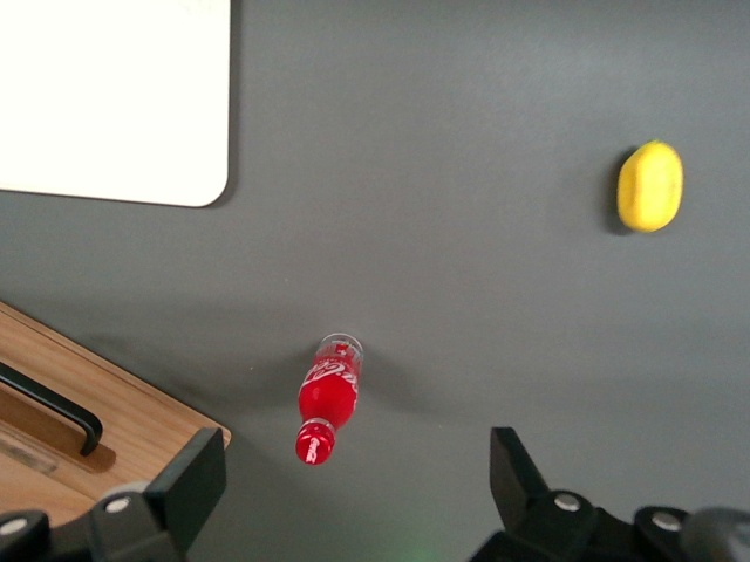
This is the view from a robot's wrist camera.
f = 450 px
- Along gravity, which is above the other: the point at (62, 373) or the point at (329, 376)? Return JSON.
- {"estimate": "point at (329, 376)"}
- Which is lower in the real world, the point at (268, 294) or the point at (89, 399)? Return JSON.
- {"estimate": "point at (268, 294)"}
